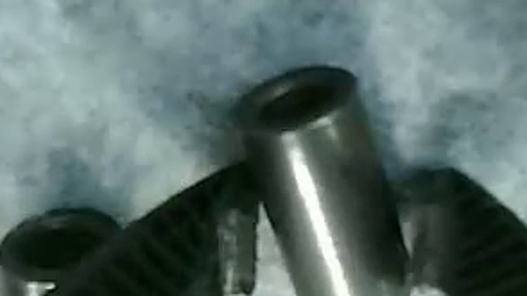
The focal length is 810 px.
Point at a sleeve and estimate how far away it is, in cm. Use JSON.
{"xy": [321, 178], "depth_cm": 10.2}
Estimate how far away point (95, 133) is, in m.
0.120
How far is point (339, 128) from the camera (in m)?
0.101
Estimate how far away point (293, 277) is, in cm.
11.4
